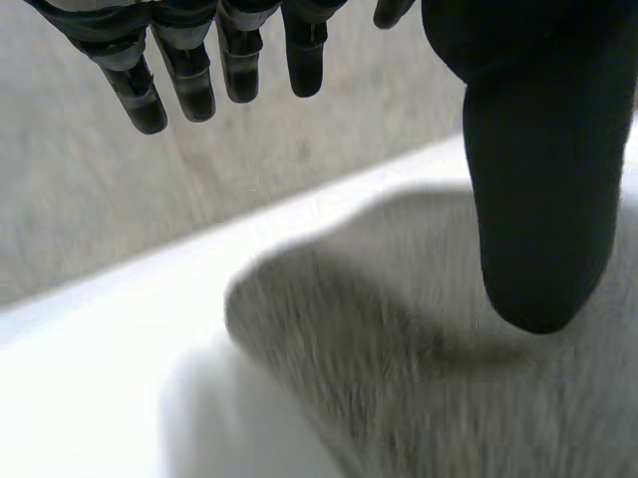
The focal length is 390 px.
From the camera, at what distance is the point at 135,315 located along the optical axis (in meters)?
0.39

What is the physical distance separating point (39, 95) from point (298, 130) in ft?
1.21

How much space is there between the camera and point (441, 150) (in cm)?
74.6

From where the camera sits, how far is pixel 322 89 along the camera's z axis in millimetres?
683

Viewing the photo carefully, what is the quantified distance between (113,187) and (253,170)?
0.21 meters

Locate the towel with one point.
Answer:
(419, 388)

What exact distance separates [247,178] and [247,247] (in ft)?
0.64

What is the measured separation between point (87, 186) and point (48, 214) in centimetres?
6.1

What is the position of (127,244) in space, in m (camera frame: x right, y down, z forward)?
(-0.287, 0.003, 0.580)

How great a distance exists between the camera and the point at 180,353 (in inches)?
11.94

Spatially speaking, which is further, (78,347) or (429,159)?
(429,159)

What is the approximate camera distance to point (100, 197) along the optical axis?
1.810 feet

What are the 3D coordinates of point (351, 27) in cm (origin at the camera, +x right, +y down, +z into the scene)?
(5.6, -38.1, 68.8)

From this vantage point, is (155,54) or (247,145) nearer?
(155,54)

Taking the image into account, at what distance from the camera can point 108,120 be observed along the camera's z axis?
1.771ft

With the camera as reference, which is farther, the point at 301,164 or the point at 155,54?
the point at 301,164

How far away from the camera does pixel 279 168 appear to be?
0.67m

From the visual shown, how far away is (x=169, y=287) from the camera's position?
1.420 feet
